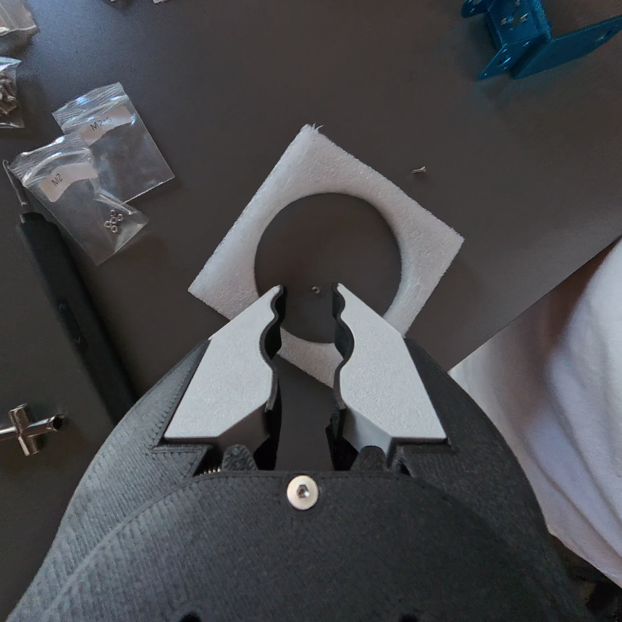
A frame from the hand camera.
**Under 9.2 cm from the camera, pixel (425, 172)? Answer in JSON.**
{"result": false}

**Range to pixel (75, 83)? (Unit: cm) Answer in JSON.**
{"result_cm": 15.1}

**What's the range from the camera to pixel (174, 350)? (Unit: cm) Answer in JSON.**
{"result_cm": 15.2}

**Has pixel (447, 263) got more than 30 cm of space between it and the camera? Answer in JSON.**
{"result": false}

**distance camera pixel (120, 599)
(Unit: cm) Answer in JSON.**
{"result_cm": 3.9}

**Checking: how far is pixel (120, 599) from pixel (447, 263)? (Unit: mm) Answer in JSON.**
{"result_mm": 179}

